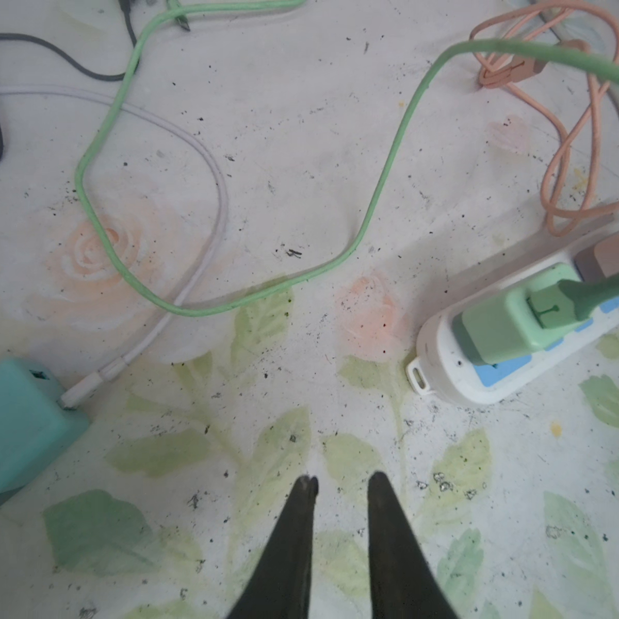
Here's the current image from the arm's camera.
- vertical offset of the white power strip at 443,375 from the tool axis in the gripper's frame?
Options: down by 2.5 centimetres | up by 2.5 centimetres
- down by 2.5 centimetres
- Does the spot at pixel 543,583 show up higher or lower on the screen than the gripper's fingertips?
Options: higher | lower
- lower
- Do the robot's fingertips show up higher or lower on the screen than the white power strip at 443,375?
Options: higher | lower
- lower
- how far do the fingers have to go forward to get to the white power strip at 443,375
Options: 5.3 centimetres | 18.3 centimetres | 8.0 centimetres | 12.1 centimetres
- 8.0 centimetres
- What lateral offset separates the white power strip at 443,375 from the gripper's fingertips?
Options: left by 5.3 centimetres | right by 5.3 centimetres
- right by 5.3 centimetres
